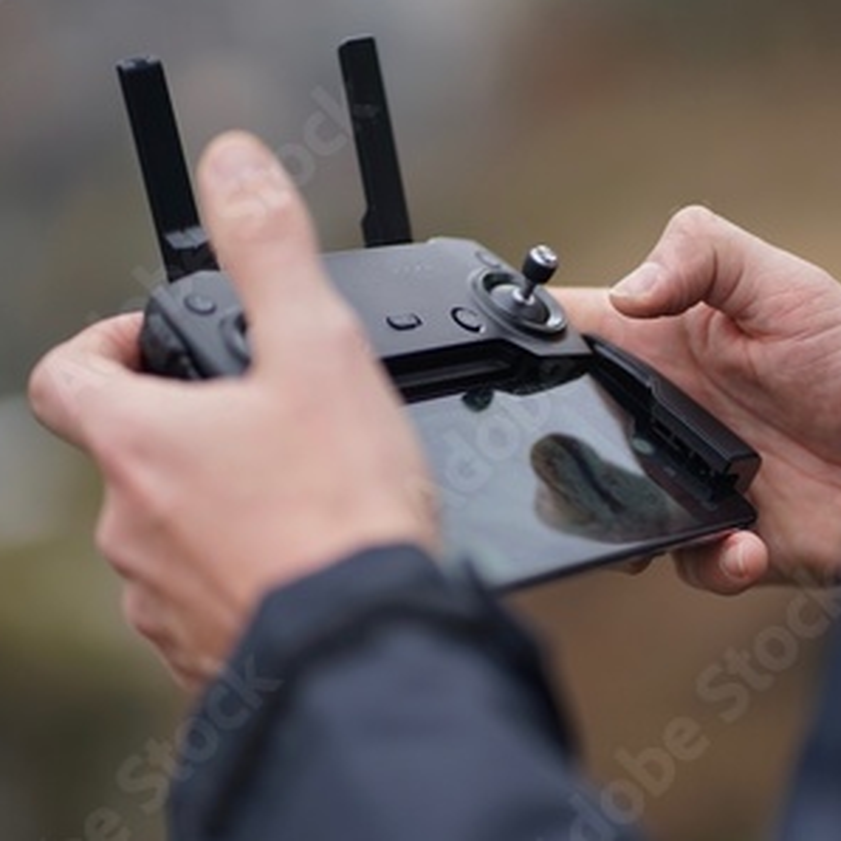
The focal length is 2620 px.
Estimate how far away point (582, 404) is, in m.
0.66
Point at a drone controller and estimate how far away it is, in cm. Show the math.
Position in the image: (464, 368)
Endpoints: (119, 74), (723, 531)
Span in pixels = √((723 − 119)² + (531 − 74)²) = 757 px
True span ≈ 18.5 cm
Distance = focal length × true span ÷ span in pixels = 2620 × 18.5 ÷ 757 = 64.0 cm
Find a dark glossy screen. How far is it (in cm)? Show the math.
Position in the image: (557, 483)
Endpoints: (427, 452), (749, 520)
Span in pixels = √((749 − 427)² + (520 − 452)²) = 329 px
True span ≈ 7.8 cm
Distance = focal length × true span ÷ span in pixels = 2620 × 7.8 ÷ 329 = 62.1 cm
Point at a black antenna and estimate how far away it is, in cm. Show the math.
Position in the image: (165, 167)
Endpoints: (136, 57), (190, 272)
Span in pixels = √((190 − 136)² + (272 − 57)²) = 222 px
True span ≈ 5.4 cm
Distance = focal length × true span ÷ span in pixels = 2620 × 5.4 ÷ 222 = 63.7 cm
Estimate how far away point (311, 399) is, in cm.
48.3
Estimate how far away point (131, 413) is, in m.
0.51
